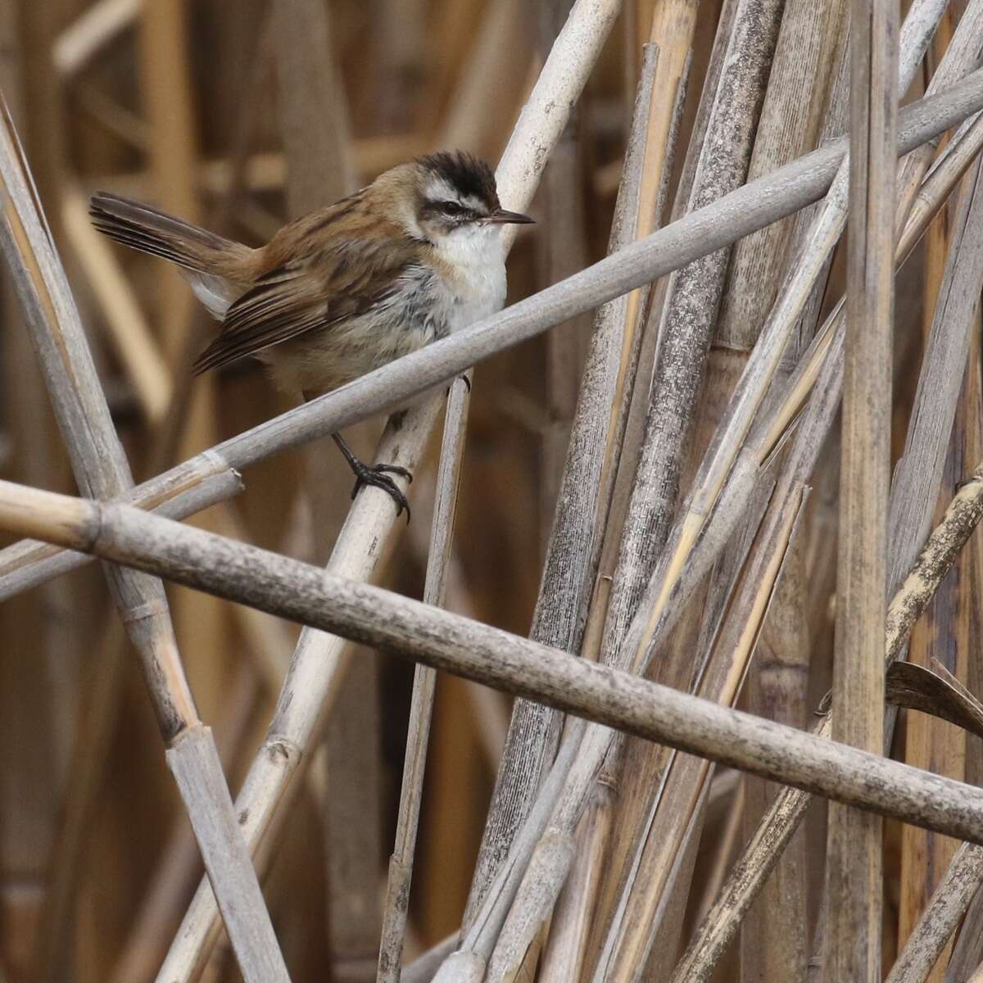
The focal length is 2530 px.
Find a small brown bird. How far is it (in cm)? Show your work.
Position in the image: (342, 277)
Endpoints: (103, 233), (529, 224)
Size in pixels = sqrt((529 - 103)**2 + (233 - 224)**2) = 426 px
Physical size ~ 11.0 cm
Distance from the camera = focal length * physical size / size in pixels = 2530 * 11.0 / 426 = 65.3 cm
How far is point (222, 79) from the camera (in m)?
0.906
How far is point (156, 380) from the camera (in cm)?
78.9
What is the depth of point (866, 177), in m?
0.424
